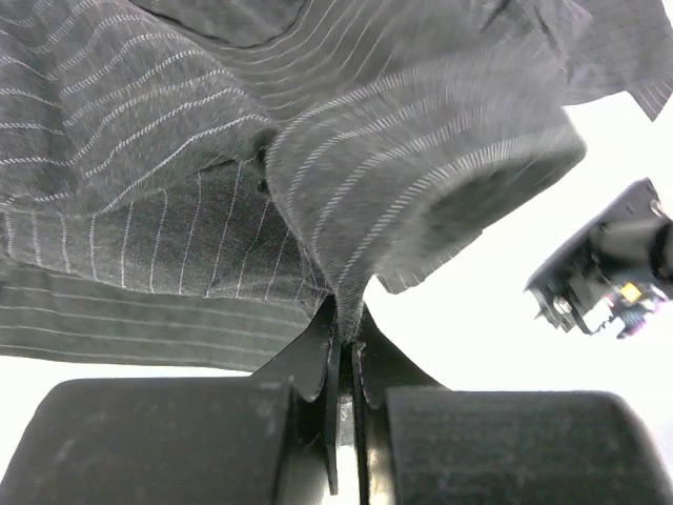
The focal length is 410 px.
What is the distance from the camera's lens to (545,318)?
404 millimetres

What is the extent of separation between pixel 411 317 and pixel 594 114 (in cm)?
29.8

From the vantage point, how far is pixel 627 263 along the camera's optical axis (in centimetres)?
38.2

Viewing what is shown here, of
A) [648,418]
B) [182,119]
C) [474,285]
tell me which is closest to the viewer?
[182,119]

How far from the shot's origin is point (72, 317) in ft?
0.846

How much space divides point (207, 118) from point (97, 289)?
18.5 cm

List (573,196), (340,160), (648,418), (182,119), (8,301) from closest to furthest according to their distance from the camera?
(340,160), (182,119), (8,301), (573,196), (648,418)

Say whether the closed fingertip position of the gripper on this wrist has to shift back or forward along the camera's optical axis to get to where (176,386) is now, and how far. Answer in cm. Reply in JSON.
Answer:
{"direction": "back", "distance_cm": 11.5}

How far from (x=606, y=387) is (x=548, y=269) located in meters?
0.157

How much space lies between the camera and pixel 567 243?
1.347 ft

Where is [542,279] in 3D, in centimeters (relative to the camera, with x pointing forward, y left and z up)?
(40.0, -19.6, -2.6)

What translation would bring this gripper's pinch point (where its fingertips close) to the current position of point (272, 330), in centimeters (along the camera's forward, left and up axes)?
(14.9, 5.1, -3.7)

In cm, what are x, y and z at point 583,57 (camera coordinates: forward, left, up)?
(41.6, -24.7, 20.1)

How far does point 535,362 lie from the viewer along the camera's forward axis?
1.316ft

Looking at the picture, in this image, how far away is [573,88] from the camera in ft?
1.356

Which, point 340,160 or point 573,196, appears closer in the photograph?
point 340,160

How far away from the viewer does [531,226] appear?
39.8 cm

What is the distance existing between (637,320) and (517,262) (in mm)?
181

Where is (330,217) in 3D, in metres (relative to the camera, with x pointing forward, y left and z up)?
(0.101, 0.003, 0.009)

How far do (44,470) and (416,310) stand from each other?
1.097 ft

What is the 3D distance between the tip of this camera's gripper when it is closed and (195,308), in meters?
0.171

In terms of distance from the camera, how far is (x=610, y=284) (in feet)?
1.386

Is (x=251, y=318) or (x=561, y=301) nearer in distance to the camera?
(x=251, y=318)

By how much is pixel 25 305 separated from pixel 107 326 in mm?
47

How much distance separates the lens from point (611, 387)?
442 mm

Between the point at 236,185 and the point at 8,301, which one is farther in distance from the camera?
the point at 8,301

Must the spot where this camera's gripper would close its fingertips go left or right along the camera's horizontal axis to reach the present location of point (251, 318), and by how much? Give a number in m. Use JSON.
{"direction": "left", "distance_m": 0.066}
